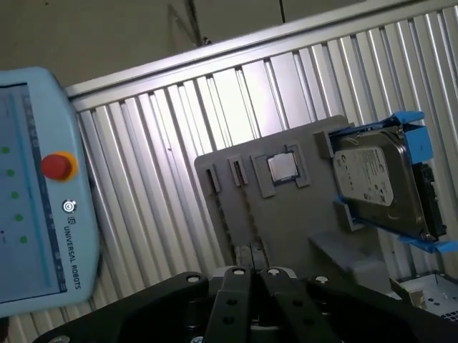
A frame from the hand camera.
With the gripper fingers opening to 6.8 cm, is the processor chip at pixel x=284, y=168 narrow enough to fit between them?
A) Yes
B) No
A)

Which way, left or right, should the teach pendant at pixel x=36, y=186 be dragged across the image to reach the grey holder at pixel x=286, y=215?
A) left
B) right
B)

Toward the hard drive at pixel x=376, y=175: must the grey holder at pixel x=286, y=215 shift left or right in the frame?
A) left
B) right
B)

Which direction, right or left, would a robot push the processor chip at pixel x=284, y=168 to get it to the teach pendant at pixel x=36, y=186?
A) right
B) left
B)

